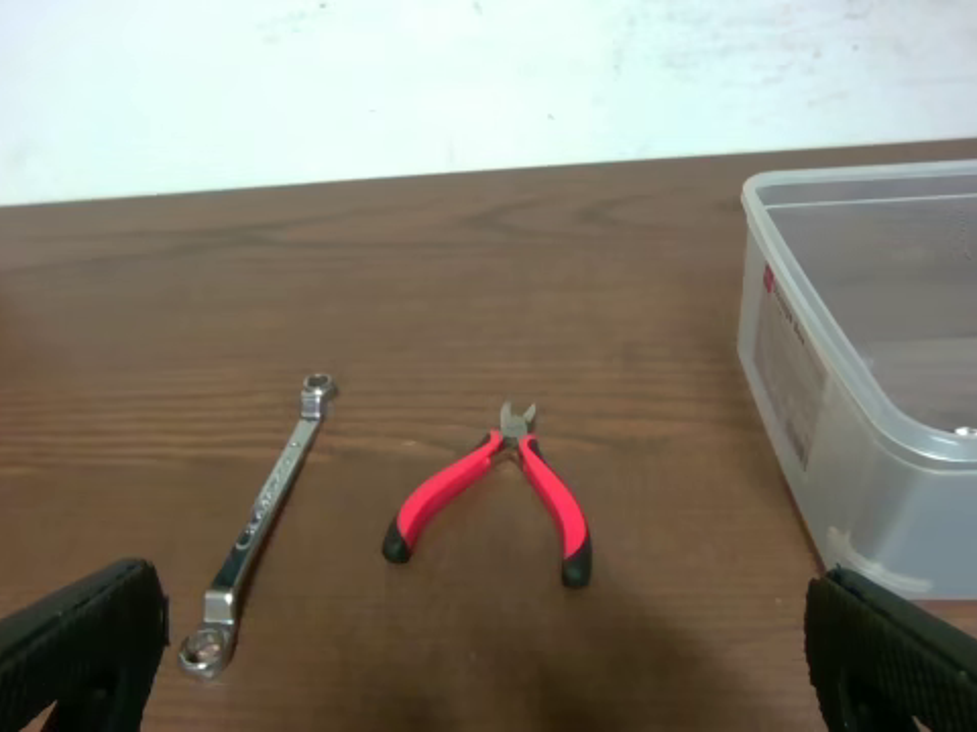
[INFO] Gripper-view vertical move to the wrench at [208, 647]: Down.
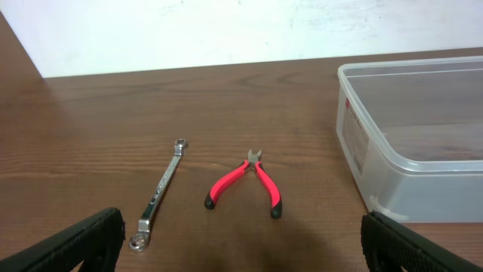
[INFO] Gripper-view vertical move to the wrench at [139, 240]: Down.
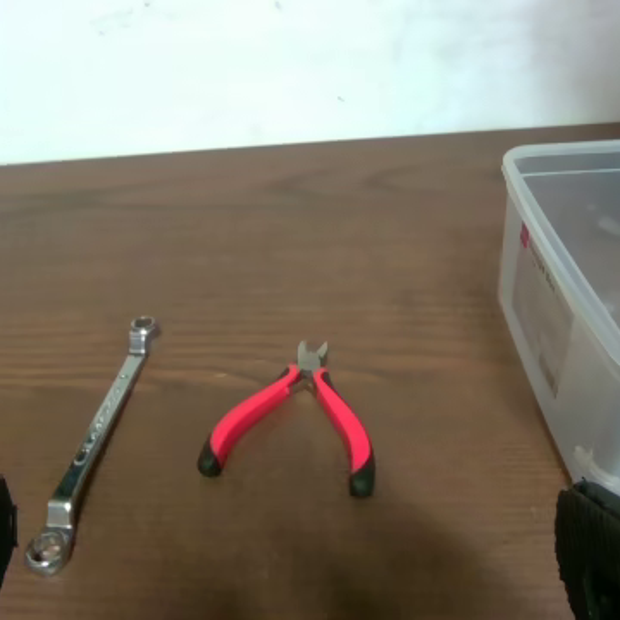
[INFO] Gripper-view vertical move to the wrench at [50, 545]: Down.
